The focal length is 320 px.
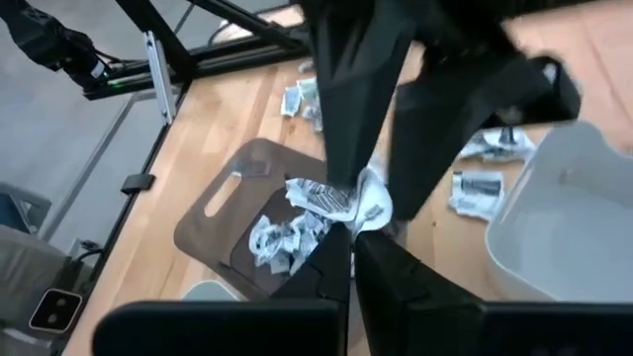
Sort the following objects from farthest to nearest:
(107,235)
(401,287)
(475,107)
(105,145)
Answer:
(105,145) > (107,235) > (475,107) > (401,287)

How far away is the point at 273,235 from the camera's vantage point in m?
0.333

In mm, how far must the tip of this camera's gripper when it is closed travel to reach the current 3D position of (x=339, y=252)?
29

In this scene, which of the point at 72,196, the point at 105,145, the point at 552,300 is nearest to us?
the point at 552,300

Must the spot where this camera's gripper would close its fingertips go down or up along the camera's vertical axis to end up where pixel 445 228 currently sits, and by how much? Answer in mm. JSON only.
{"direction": "down", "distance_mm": 29}

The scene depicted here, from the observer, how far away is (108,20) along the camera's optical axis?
104.39 inches

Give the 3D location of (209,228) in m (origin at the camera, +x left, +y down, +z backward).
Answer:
(0.115, 0.053, -0.342)

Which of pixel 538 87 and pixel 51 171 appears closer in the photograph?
pixel 538 87

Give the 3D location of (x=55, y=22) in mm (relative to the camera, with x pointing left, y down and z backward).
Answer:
(493, -297, -601)

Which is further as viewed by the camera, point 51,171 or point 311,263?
point 51,171

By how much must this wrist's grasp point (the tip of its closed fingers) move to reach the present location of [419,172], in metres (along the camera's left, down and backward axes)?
(-0.027, -0.021, -0.009)

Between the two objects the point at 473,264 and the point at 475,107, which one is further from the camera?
the point at 473,264

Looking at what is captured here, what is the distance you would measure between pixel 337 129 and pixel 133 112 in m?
2.555

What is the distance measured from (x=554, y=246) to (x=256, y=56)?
495mm

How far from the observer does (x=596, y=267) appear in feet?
0.831

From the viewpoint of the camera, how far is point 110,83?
2.213ft

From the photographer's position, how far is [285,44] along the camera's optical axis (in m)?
0.517

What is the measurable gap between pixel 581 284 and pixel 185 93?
2.030 ft

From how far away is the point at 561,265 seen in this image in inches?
10.31

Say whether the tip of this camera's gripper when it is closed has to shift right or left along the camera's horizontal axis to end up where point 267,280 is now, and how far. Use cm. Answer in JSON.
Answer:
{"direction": "left", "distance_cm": 6.3}

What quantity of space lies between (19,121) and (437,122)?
3731mm

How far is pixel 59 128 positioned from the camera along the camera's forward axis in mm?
2462

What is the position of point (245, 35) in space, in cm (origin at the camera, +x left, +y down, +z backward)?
(13.6, -27.4, -60.8)

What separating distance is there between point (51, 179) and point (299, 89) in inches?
93.89

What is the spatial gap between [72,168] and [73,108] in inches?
30.64

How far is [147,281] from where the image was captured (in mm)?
391

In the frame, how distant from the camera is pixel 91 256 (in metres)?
0.434
